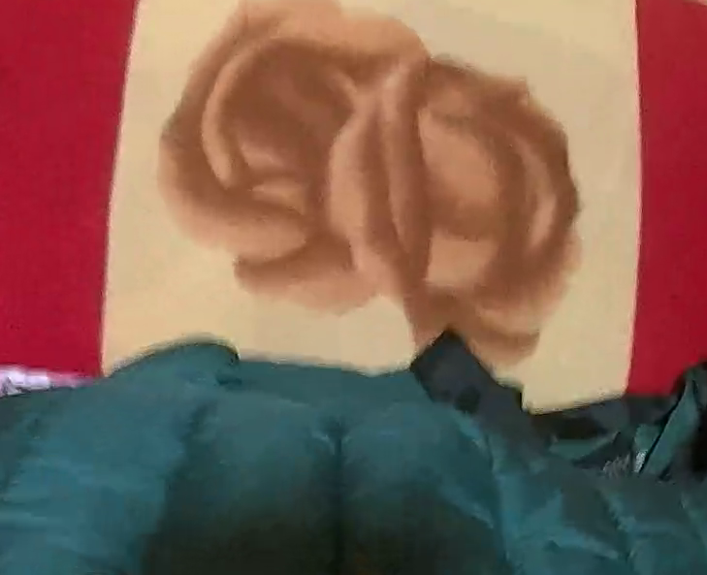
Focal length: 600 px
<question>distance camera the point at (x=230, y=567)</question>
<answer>The point at (x=230, y=567) sits about 13.4 centimeters away.</answer>
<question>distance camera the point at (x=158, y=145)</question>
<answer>The point at (x=158, y=145) sits about 26.5 centimeters away.</answer>
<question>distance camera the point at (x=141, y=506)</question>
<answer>The point at (x=141, y=506) sits about 14.3 centimeters away.</answer>
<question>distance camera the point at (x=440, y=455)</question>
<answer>The point at (x=440, y=455) sits about 18.6 centimeters away.</answer>
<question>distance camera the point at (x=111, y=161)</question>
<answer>The point at (x=111, y=161) sits about 26.4 centimeters away.</answer>
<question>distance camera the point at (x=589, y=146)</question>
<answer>The point at (x=589, y=146) sits about 28.0 centimeters away.</answer>
